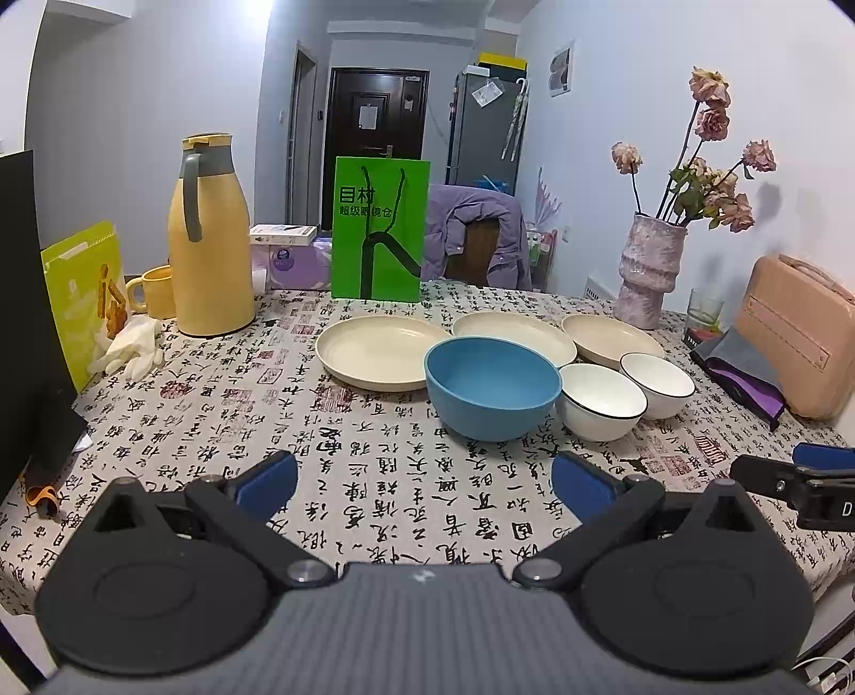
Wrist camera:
How wide must the gripper open to fit around the green paper bag at pixel [381, 196] in inches? Digits only.

6.8

How far does the camera sit from the yellow mug at pixel [155, 280] in inches? Digits only.

23.0

The large cream plate at pixel [375, 353] — depth in inches? Digits only.

22.8

